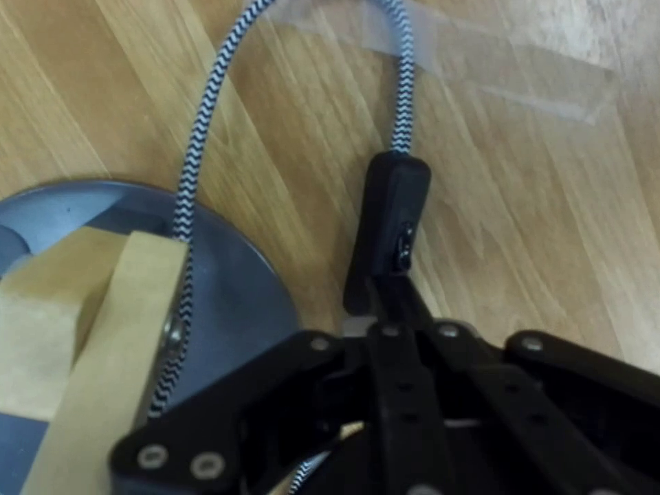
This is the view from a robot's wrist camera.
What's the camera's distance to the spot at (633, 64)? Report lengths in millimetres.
Close to 181 millimetres.
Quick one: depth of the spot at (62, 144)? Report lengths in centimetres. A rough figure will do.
Maybe 16 centimetres.
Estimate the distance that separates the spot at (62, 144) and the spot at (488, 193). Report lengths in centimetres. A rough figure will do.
Best guess: 15 centimetres.
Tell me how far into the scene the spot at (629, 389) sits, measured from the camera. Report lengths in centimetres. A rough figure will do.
11 centimetres.
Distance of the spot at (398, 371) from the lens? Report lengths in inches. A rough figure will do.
4 inches.
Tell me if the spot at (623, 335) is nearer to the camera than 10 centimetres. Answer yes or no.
No
